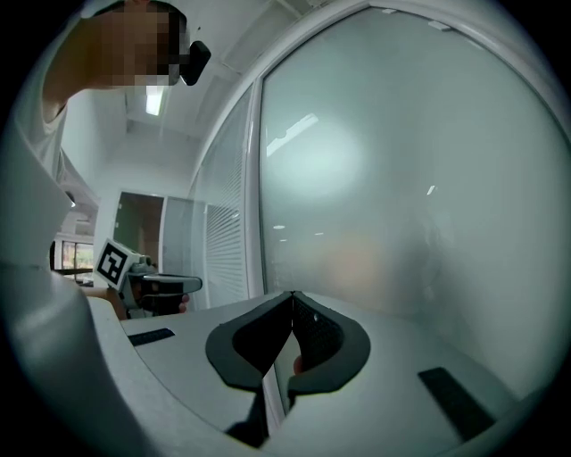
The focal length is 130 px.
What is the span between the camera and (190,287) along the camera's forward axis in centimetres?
20.2

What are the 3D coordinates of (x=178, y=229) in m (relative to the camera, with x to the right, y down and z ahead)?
(-1.890, 0.073, 1.949)

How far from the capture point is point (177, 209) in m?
2.024

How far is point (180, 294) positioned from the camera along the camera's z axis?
0.615 ft

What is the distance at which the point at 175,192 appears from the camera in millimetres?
2046

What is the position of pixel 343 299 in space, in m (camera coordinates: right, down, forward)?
(0.101, 0.138, 0.223)

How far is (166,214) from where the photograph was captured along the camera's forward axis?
6.074 feet

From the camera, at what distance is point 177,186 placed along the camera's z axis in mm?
2103

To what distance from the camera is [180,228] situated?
1.977m

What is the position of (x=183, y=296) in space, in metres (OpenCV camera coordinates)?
(-0.207, 0.140, 0.207)

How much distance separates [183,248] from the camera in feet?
6.180

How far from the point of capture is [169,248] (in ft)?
5.744
